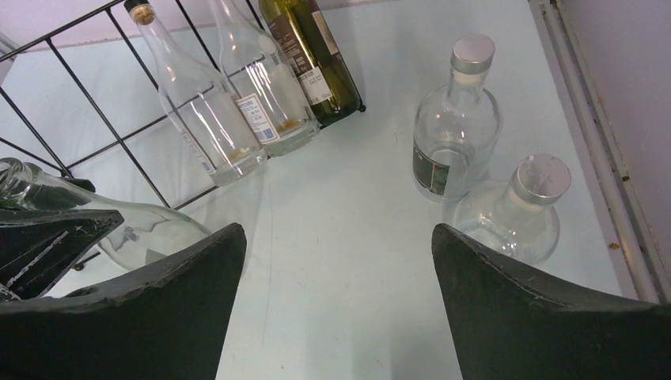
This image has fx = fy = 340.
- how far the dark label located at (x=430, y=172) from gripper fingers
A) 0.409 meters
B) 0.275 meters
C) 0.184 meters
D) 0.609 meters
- B
